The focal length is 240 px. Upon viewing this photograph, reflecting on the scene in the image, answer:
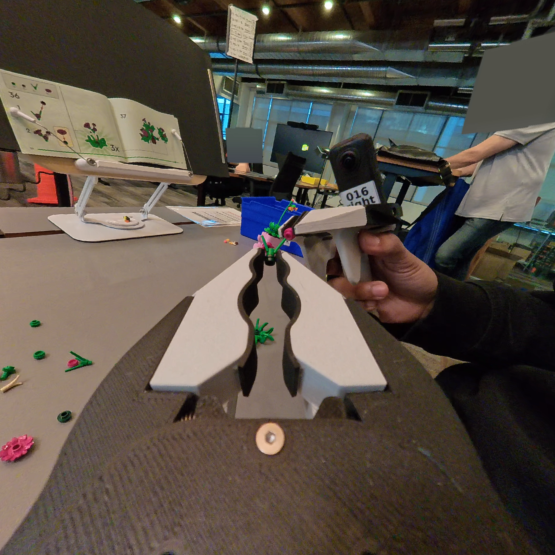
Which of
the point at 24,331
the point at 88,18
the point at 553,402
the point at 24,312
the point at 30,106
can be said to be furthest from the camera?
the point at 88,18

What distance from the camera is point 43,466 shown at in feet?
0.493

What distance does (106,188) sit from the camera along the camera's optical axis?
3.554 metres

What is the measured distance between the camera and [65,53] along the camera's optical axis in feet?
1.164

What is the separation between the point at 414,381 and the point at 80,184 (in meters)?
4.617

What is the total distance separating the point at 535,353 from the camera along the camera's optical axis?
25.7 cm

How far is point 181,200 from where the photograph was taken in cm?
395.2

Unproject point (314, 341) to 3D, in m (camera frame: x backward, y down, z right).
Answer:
(-0.077, 0.021, 0.012)

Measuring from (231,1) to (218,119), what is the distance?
540.6cm

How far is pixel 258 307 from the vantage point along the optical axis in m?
0.371

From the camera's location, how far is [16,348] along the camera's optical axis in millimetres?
216

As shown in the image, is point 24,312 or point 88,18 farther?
point 88,18

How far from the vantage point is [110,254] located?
411 millimetres

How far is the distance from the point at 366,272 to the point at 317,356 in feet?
0.585

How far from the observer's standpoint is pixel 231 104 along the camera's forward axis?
107.90 inches

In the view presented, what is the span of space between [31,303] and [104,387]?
0.312 m

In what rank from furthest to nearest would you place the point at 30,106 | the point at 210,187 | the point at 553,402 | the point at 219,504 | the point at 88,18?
the point at 210,187, the point at 88,18, the point at 30,106, the point at 553,402, the point at 219,504

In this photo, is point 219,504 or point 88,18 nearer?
point 219,504

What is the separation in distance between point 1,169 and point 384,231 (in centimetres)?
431.1

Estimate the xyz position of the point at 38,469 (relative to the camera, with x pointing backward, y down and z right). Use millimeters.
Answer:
(-149, 119, -147)

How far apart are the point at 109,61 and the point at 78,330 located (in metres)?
0.455

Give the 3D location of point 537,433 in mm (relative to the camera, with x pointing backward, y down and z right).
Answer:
(-192, 123, 205)

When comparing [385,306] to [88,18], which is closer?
[385,306]
